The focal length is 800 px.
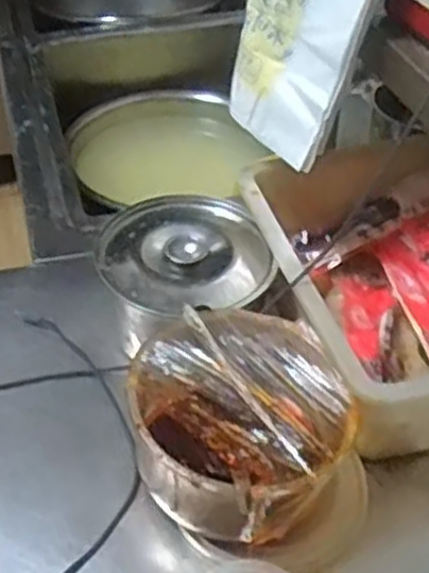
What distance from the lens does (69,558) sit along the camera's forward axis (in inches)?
26.07

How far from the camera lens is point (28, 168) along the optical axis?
108.7 cm

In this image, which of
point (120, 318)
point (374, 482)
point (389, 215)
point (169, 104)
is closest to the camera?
point (374, 482)

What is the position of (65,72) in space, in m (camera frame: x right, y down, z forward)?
(-0.284, -0.407, 1.479)

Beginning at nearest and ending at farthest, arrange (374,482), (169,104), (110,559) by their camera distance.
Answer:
(110,559) < (374,482) < (169,104)

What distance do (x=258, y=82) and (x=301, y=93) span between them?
0.057 metres

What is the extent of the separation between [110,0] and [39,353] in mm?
1224

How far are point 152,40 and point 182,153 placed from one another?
231 mm

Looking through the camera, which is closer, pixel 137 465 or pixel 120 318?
pixel 137 465

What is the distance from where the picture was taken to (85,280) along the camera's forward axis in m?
0.900

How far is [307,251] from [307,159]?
0.148 metres

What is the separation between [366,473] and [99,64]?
1004 millimetres

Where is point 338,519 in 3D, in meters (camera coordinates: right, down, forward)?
(0.100, 0.190, 0.703)

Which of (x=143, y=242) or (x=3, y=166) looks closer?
(x=143, y=242)

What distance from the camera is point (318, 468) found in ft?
2.057

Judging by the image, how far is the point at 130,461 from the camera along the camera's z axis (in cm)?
71.8

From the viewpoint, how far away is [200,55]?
1.499 meters

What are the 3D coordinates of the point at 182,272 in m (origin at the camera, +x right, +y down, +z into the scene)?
(-0.032, -0.014, 0.790)

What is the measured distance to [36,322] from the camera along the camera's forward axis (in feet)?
2.812

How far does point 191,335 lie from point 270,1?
0.332 meters

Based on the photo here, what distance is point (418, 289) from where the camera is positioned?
2.831ft

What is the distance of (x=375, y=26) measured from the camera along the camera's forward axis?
72.6 centimetres

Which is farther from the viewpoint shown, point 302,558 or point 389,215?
point 389,215
